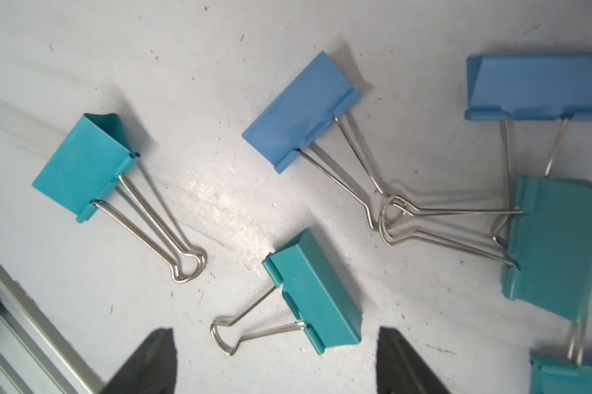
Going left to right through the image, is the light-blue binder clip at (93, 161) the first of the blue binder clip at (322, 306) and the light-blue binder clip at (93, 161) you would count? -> Yes.
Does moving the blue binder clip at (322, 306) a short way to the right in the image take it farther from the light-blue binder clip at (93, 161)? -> Yes.
